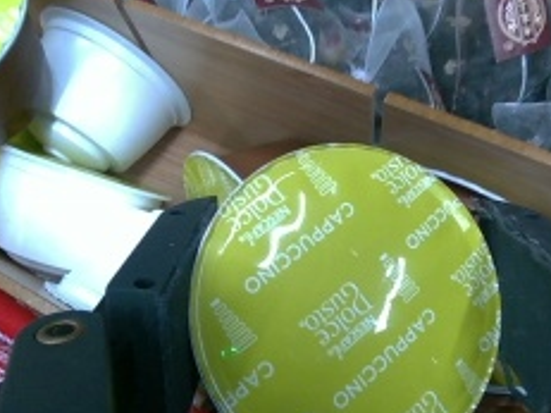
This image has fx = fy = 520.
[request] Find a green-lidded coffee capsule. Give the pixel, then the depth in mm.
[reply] <344, 311>, 70 millimeters
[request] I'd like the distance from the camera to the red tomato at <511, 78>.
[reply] red tomato not found
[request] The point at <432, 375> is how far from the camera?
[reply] about 71 millimeters
